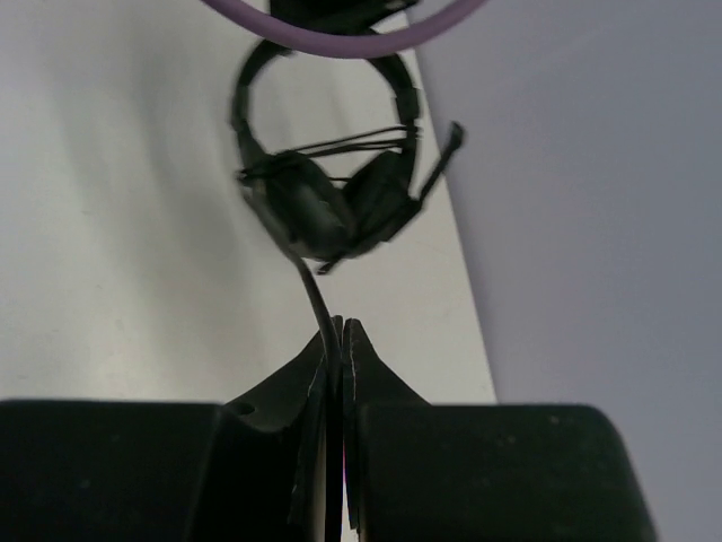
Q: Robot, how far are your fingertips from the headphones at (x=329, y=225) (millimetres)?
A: 187 mm.
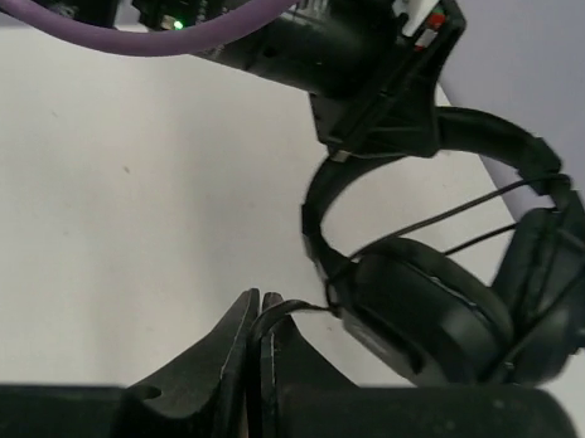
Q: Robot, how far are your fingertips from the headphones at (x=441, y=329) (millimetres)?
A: 127 mm.
